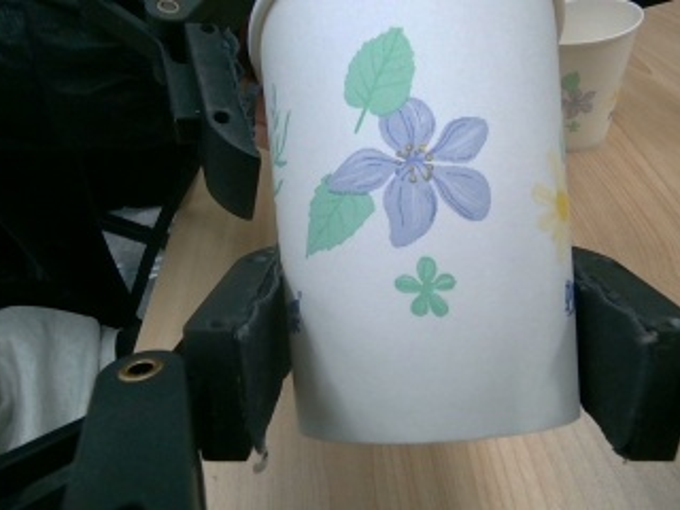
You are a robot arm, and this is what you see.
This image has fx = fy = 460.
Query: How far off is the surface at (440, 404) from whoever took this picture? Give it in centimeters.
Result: Roughly 6.8cm
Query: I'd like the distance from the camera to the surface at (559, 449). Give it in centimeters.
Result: Roughly 17.9cm
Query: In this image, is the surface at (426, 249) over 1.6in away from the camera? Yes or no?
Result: Yes
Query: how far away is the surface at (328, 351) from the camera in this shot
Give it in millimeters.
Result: Roughly 76mm
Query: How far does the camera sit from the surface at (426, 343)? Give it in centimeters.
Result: Roughly 6.9cm
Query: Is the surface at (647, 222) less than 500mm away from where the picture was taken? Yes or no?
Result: Yes
